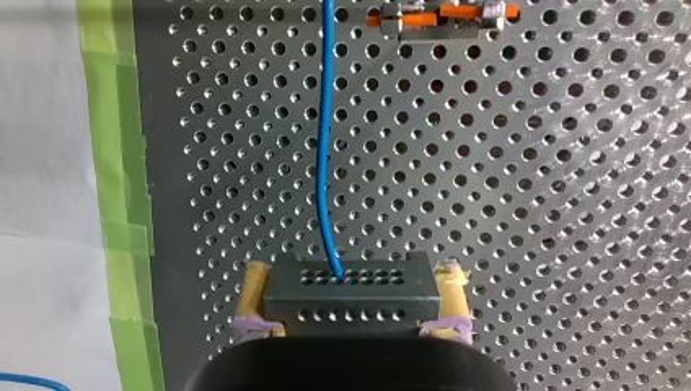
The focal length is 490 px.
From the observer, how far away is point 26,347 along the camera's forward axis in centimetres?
45.4

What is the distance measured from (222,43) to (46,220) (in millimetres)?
214

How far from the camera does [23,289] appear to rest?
1.408 feet

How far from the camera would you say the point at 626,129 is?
11.44 inches

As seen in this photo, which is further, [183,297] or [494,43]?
[183,297]

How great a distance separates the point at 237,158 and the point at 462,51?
0.164 meters

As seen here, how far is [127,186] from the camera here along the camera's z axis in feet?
1.197

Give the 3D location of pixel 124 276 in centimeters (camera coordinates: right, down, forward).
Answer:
(-18.0, 5.4, 39.7)

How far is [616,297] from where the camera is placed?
330mm

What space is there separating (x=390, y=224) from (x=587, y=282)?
13.7cm

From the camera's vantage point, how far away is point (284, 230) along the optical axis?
1.164ft

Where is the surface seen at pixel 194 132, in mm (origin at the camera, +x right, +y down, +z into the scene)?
(-106, -53, 339)

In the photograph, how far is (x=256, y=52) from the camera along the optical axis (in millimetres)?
312

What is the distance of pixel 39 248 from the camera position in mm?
408

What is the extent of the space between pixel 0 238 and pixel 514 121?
1.372 ft

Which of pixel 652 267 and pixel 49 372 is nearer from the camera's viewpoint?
pixel 652 267

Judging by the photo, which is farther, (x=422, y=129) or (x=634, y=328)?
(x=634, y=328)
